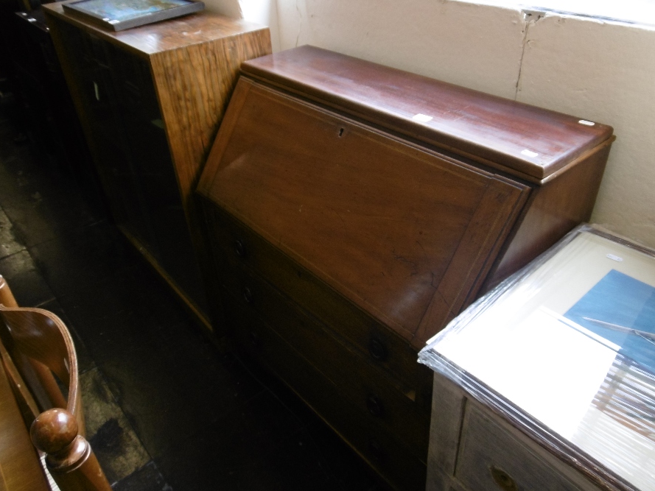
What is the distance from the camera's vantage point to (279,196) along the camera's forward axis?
126cm

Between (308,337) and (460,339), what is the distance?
61cm

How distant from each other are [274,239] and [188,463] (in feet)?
2.85

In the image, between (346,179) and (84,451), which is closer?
(84,451)

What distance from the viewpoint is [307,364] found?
146cm

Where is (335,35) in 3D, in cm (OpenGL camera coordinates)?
(3, 70, -160)

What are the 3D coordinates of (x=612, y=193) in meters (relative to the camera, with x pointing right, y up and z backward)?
(0.66, 0.12, -1.11)

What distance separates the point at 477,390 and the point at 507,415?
54mm

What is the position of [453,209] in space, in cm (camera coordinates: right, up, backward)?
(25, 7, -95)

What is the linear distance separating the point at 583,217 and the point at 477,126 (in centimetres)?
35

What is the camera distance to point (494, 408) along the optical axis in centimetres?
72

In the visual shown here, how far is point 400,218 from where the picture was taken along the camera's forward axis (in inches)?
40.5

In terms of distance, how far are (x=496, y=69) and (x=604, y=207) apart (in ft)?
1.40

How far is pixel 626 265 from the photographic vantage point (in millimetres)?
985

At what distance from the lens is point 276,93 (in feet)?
4.48

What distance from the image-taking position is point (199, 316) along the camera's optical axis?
2000mm

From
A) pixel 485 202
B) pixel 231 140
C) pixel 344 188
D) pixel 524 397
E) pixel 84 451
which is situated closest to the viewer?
pixel 84 451

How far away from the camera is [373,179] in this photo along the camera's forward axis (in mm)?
1092

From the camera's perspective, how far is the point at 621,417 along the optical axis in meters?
0.69

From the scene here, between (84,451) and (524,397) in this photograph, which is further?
(524,397)

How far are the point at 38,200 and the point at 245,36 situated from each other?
219cm

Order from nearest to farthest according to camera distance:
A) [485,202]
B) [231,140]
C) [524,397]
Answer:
[524,397]
[485,202]
[231,140]
